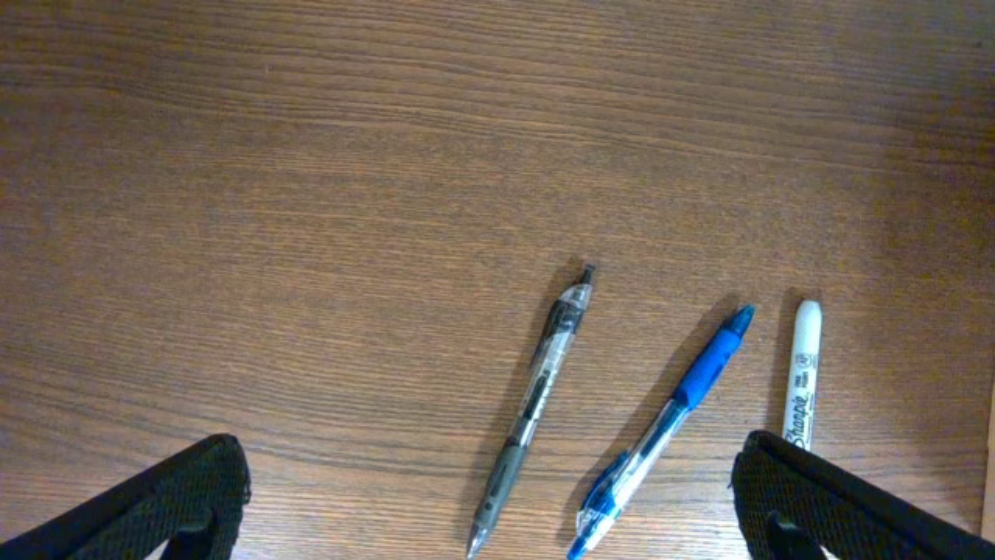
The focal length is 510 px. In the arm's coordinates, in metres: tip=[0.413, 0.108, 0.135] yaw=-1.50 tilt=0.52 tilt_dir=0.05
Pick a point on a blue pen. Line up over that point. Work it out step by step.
Blue pen: at (669, 420)
Where the gripper would land: (491, 370)
Gap right in the image ≈ 0.082 m
Gap up in the image ≈ -0.022 m
Image right, in the arm's axes = (cos(yaw), sin(yaw)) = (cos(-1.50), sin(-1.50)) = (0.071, -0.997)
Image up, in the arm's axes = (-sin(yaw), cos(yaw)) = (0.997, 0.071)
Move = gap right × image right + gap up × image up = 0.082 × (0.071, -0.997) + (-0.022) × (0.997, 0.071) = (-0.016, -0.083) m
Target = tip + move = (0.413, 0.108) + (-0.016, -0.083) = (0.397, 0.025) m
Length of the move = √((-0.016)² + (-0.083)²) = 0.085 m
Lined up before moving (within 0.02 m)? 0.085 ≥ 0.02, so no
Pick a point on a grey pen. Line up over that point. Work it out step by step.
Grey pen: at (535, 395)
Where the gripper would land: (491, 370)
Gap right in the image ≈ 0.020 m
Gap up in the image ≈ -0.010 m
Image right, in the arm's axes = (cos(yaw), sin(yaw)) = (cos(-1.50), sin(-1.50)) = (0.071, -0.997)
Image up, in the arm's axes = (-sin(yaw), cos(yaw)) = (0.997, 0.071)
Move = gap right × image right + gap up × image up = 0.020 × (0.071, -0.997) + (-0.010) × (0.997, 0.071) = (-0.009, -0.021) m
Target = tip + move = (0.413, 0.108) + (-0.009, -0.021) = (0.404, 0.087) m
Length of the move = √((-0.009)² + (-0.021)²) = 0.023 m
Lined up before moving (within 0.02 m)? 0.023 ≥ 0.02, so no
